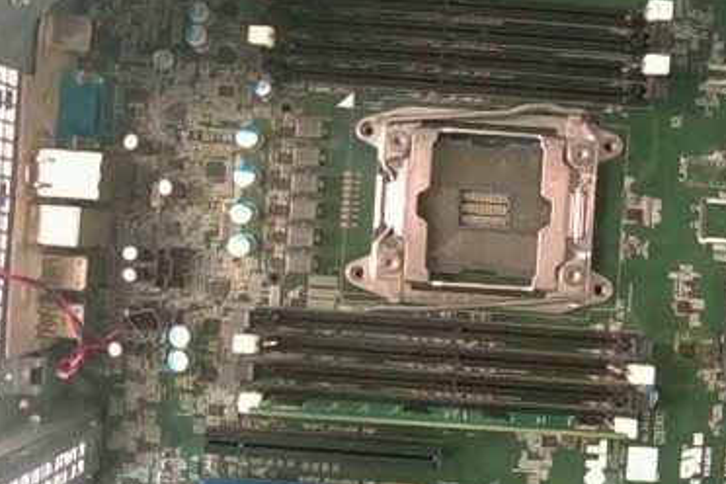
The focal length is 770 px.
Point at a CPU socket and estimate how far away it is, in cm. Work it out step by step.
Location: (486, 194)
Edge pixels: (377, 199), (593, 210)
Apparent span = √((593 − 377)² + (210 − 199)²) = 216 px
Actual span ≈ 8.4 cm
Distance from the camera = focal length × actual span / apparent span = 770 × 8.4 / 216 = 29.9 cm
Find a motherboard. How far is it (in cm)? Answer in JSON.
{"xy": [440, 219], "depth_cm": 30.1}
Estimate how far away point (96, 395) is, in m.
0.303
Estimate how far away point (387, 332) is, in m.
0.301
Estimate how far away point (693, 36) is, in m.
0.305
